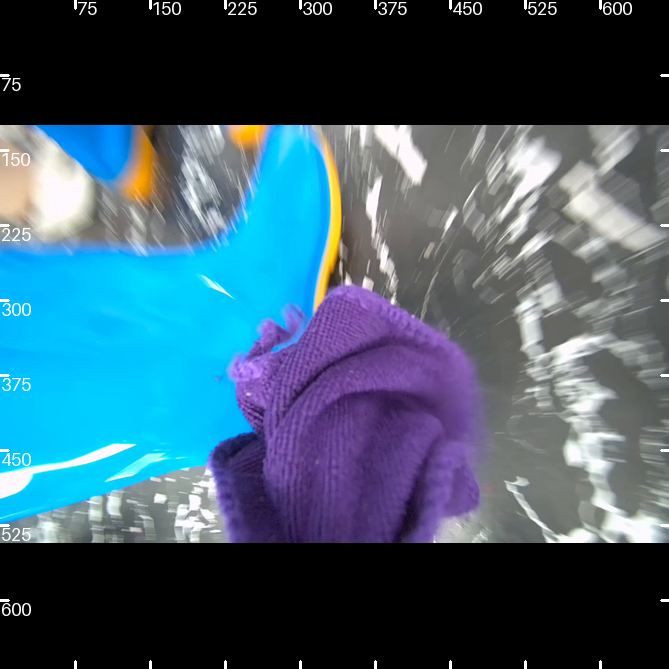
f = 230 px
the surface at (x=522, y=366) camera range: 0.179 meters
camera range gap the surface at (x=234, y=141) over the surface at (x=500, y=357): 0.109 meters
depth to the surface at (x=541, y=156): 0.192 meters
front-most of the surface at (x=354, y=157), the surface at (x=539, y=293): The surface at (x=539, y=293)
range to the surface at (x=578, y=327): 0.172 meters
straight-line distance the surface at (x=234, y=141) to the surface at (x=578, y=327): 0.392 meters
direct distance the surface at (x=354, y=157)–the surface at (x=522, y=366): 0.238 meters
